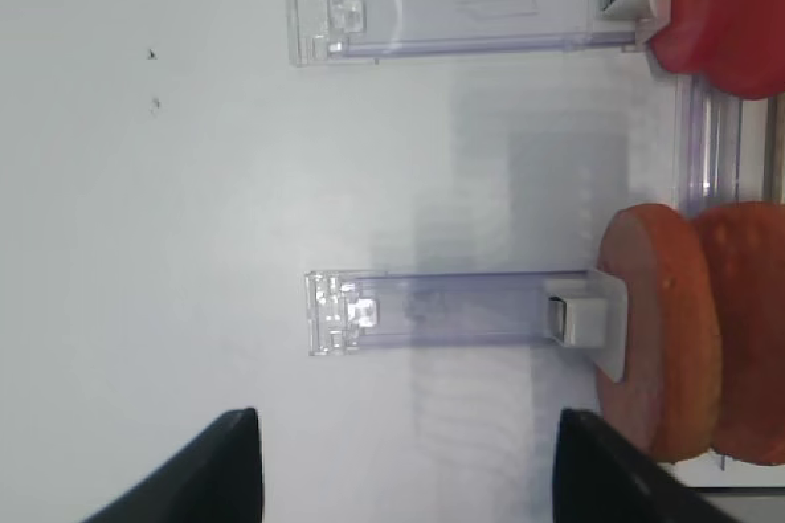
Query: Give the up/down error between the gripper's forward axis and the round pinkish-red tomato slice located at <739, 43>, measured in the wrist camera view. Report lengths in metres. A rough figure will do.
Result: Move 0.07 m up.
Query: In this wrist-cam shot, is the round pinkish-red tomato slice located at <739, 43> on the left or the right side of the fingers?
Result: Right, no doubt.
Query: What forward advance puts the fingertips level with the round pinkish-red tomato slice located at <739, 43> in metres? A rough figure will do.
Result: Looks like 0.14 m.
